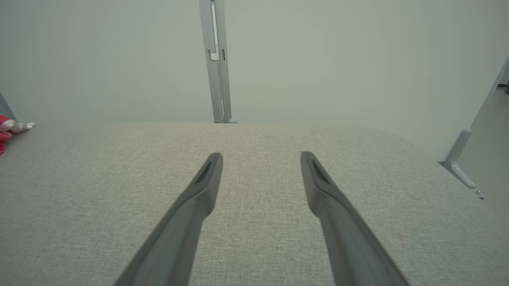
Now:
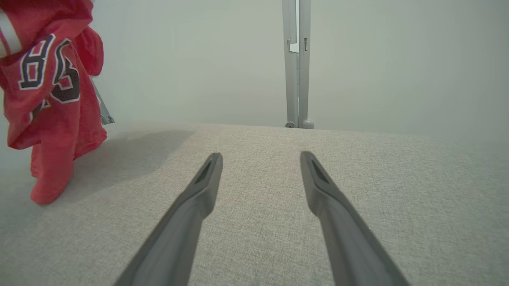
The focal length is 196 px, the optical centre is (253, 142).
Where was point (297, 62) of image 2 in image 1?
[218, 69]
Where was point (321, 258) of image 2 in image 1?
hidden
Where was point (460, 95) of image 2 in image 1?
[336, 96]
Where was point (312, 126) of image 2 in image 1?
[236, 124]
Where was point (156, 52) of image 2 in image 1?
[75, 52]
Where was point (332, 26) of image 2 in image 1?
[243, 41]
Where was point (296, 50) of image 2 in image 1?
[217, 58]
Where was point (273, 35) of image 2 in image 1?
[195, 45]
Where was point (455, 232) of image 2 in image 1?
[293, 173]
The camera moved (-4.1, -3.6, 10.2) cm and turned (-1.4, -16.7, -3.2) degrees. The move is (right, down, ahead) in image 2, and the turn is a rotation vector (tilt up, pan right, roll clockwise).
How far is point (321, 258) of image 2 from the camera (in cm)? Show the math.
Same point in image 1: hidden, so can't triangulate
Depth by eye ≈ 16.4 cm
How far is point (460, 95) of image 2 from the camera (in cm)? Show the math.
Same point in image 1: (336, 96)
Lens distortion: too large to triangulate
Depth by eye ≈ 50.0 cm
